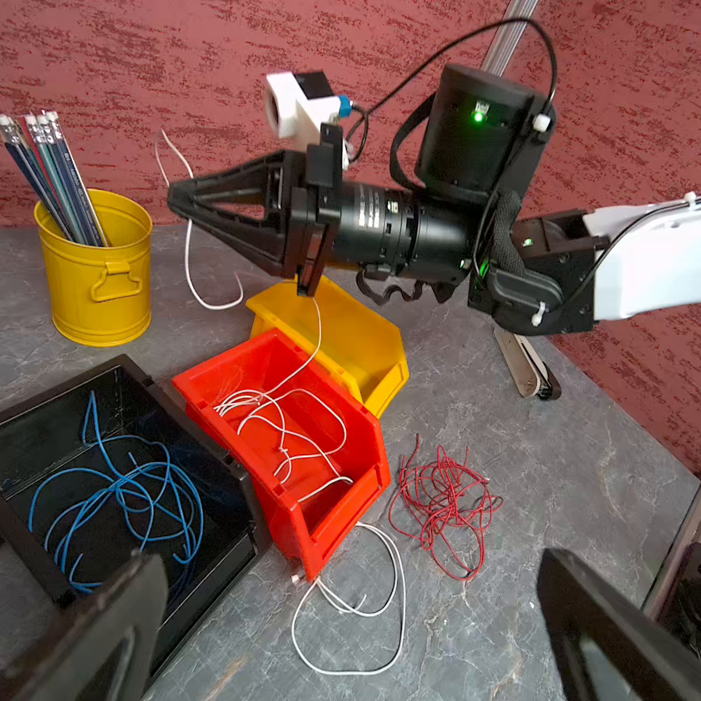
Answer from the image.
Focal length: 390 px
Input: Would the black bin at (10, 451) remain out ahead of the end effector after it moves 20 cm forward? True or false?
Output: False
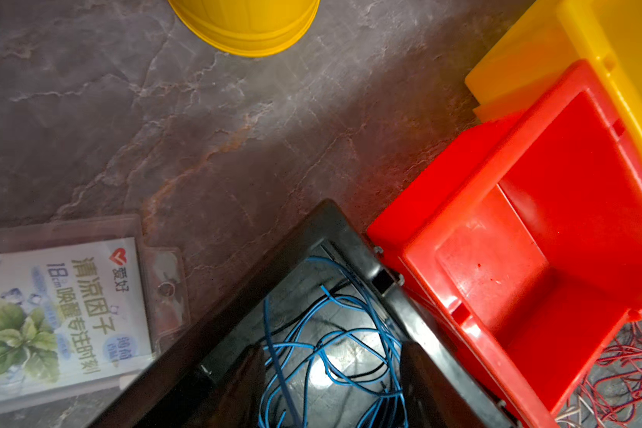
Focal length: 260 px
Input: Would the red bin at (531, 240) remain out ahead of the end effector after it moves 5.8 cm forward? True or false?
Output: True
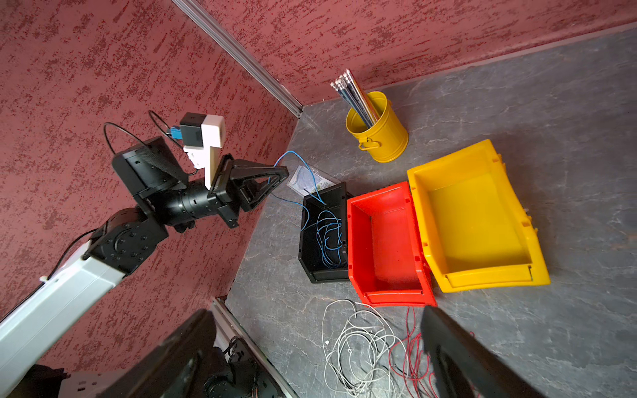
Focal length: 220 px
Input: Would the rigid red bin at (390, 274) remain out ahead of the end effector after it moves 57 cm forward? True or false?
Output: False
